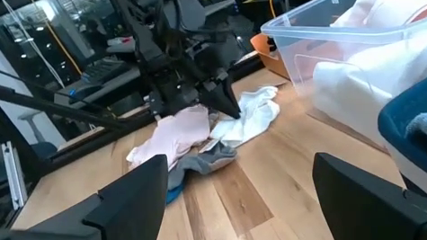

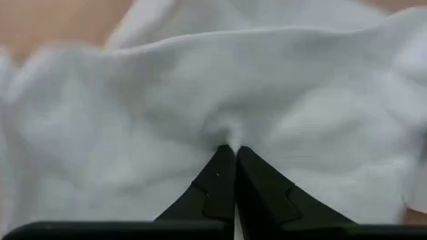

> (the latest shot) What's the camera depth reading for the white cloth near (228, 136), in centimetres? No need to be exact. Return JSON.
{"result_cm": 11}
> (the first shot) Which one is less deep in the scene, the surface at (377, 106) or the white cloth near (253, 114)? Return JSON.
{"result": "surface at (377, 106)"}
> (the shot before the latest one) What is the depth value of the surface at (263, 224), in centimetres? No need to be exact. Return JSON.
{"result_cm": 30}
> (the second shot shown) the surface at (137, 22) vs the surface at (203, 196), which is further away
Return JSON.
{"result": "surface at (137, 22)"}
